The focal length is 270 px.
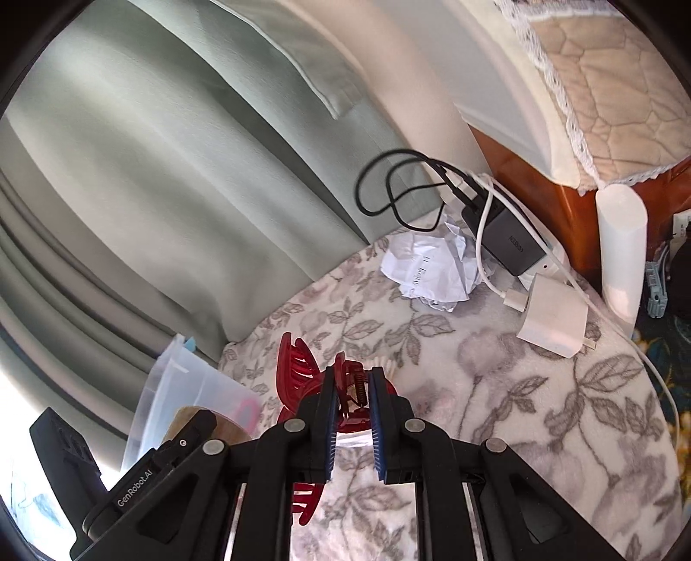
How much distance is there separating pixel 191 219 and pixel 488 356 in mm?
420

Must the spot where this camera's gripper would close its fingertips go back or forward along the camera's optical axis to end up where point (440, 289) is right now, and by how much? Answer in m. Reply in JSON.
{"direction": "forward", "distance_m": 0.079}

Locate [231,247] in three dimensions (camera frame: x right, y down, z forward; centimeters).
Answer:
(-18.9, -9.0, 39.1)

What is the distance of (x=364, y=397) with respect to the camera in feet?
0.381

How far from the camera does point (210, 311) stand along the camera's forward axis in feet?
1.633

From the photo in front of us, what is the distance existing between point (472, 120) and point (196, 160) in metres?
0.317

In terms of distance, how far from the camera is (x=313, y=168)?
0.970 feet

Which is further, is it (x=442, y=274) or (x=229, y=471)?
(x=442, y=274)

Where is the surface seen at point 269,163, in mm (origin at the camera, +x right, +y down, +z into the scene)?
(-95, -167, 275)

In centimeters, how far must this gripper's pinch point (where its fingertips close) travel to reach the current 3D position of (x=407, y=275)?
12.4

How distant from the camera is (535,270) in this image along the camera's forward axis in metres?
0.179

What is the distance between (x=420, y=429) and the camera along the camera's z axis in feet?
0.251

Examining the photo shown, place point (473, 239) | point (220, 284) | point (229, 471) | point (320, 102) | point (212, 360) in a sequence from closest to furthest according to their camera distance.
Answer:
point (229, 471)
point (473, 239)
point (320, 102)
point (220, 284)
point (212, 360)

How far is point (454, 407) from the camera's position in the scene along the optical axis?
192 mm

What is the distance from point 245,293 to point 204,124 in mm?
301

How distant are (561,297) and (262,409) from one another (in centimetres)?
39.4

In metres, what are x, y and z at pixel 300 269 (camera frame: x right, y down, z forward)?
(-0.081, -0.056, 0.431)

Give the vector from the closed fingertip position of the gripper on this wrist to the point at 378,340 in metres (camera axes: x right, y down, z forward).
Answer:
(0.030, 0.004, 0.165)

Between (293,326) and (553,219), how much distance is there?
397 millimetres

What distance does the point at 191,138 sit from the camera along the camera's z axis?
228 mm

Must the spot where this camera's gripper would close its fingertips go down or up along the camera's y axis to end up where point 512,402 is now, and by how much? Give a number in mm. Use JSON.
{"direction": "down", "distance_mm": 36}

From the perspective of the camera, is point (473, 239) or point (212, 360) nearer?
point (473, 239)

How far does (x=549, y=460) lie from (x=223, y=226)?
0.470 metres

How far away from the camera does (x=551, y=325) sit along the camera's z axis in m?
0.144

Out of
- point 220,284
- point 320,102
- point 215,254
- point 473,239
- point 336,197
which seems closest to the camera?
point 473,239

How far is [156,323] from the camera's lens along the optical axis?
488 mm

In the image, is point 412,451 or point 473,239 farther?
point 473,239
